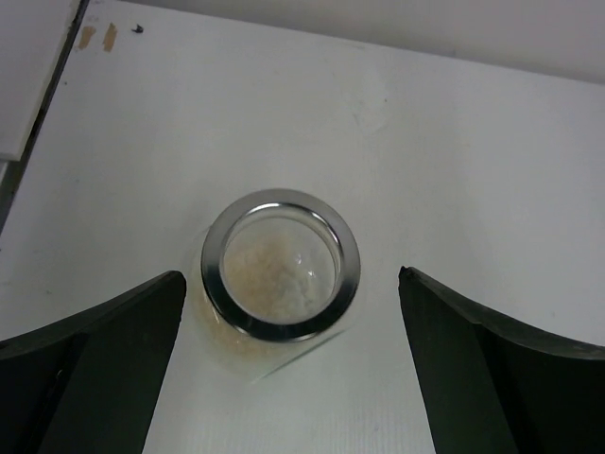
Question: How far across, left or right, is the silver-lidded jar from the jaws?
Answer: 0.6 in left.

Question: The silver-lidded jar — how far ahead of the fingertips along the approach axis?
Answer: 2.3 in in the pointing direction.

